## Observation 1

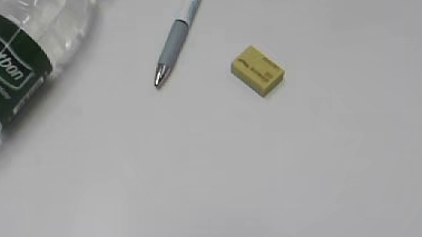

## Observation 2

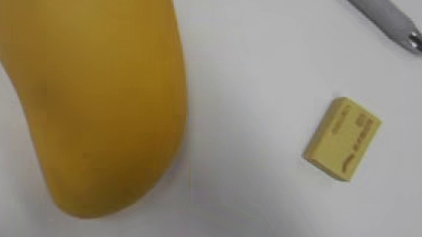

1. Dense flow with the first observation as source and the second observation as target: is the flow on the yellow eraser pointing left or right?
Right
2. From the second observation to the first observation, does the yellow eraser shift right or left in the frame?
Left
